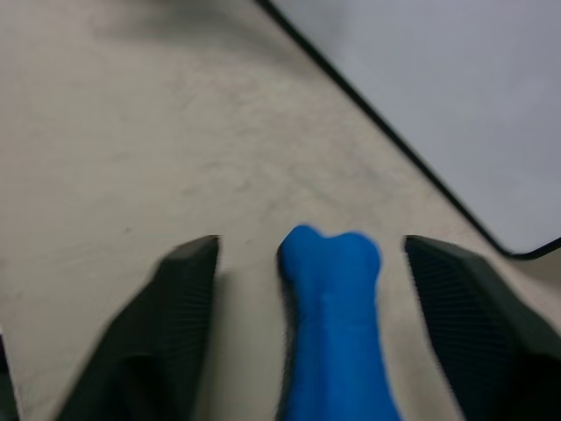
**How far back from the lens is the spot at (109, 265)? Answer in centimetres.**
11.0 centimetres

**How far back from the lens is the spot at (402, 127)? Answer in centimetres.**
20.5 centimetres

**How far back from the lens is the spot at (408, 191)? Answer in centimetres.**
19.9 centimetres

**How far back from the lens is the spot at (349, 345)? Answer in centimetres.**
9.9 centimetres

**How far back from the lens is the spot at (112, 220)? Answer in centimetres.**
11.9 centimetres

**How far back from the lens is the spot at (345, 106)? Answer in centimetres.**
21.8 centimetres

